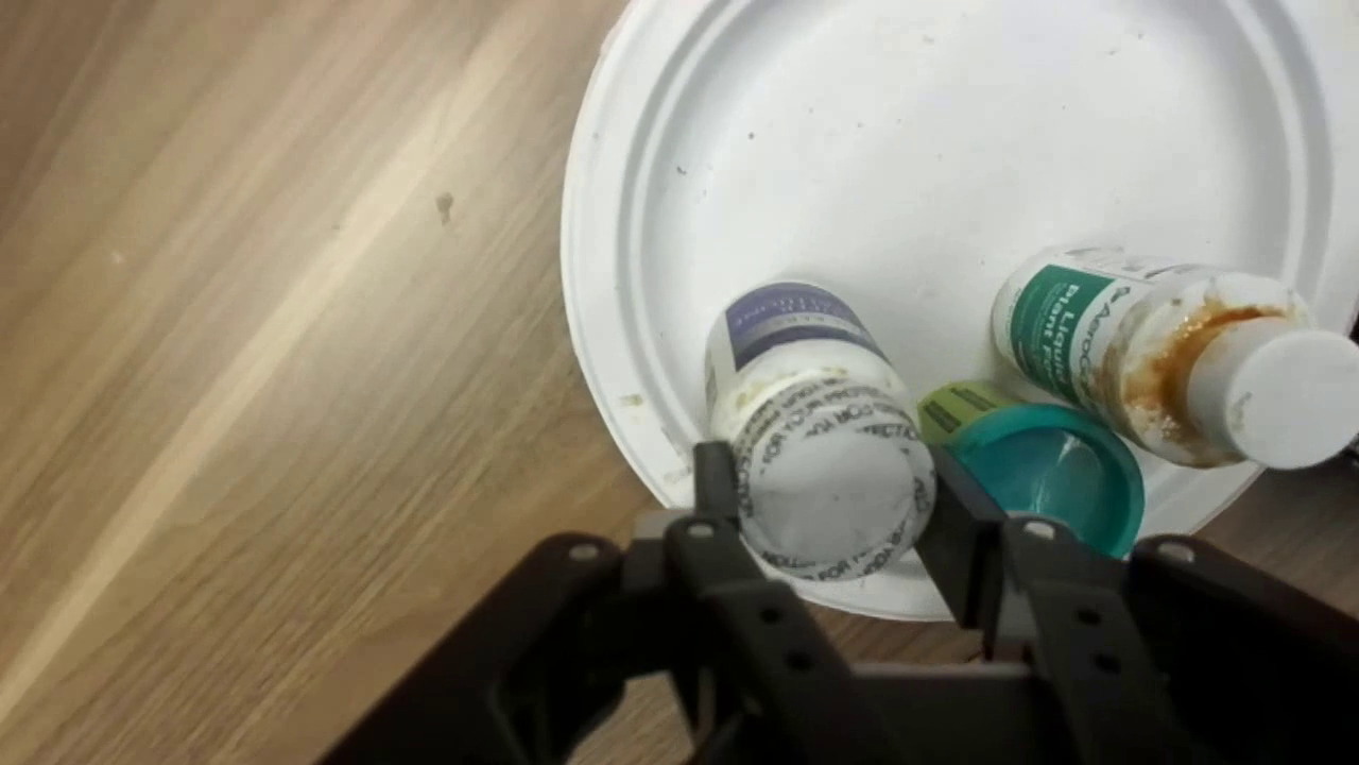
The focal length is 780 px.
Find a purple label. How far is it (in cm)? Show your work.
Position in the image: (798, 324)
Opposite edges: (728, 328), (858, 319)
Size in pixels = √((858 - 728)² + (328 - 319)²) = 130 px
Real size ≈ 3.4 cm
Distance from the camera = focal length × real size / size in pixels = 780 × 3.4 / 130 = 20.4 cm
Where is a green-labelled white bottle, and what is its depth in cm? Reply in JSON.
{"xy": [1071, 317], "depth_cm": 18.4}
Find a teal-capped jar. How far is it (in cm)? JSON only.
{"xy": [1045, 466], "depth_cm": 18.9}
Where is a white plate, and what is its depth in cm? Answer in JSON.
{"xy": [955, 137], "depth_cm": 22.0}
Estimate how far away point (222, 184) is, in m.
0.230
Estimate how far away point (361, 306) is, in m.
0.237
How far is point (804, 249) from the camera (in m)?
0.228
